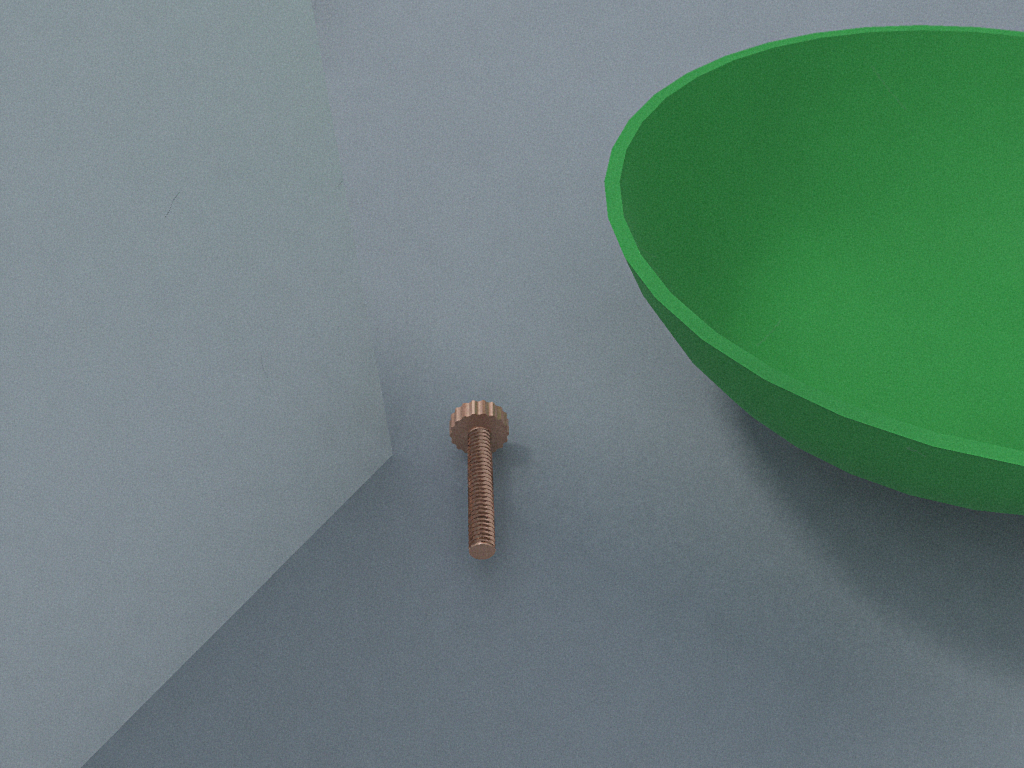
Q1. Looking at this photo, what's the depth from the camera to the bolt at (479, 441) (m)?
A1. 0.199

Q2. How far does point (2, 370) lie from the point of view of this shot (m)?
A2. 0.123

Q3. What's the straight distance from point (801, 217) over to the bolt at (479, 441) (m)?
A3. 0.104

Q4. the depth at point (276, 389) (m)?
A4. 0.169

